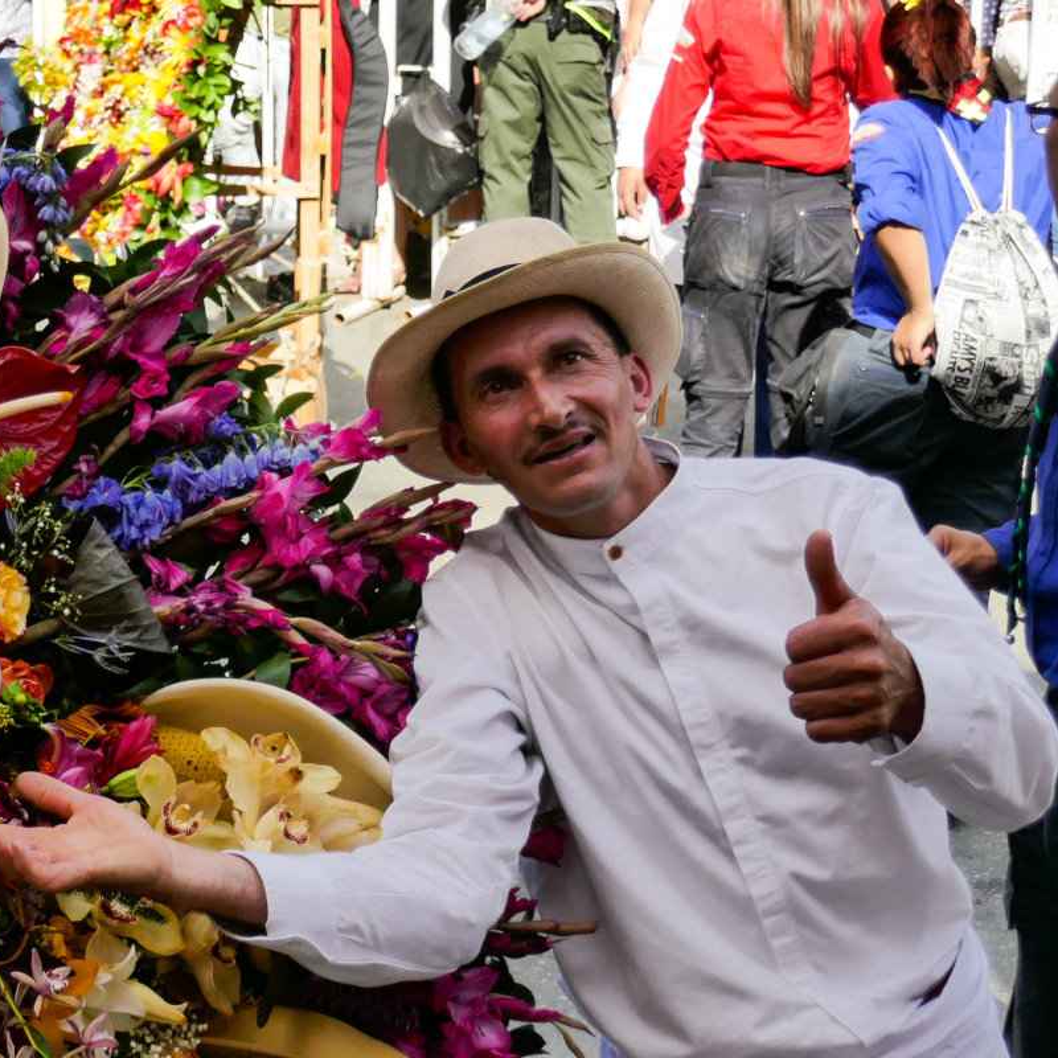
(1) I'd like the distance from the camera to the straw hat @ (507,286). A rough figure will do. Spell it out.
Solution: Two hundred forty-eight centimetres.
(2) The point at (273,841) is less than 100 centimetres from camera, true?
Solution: No.
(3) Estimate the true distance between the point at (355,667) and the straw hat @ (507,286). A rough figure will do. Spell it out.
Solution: Thirty-four centimetres.
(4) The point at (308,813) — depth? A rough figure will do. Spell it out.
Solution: Two hundred thirty-four centimetres.
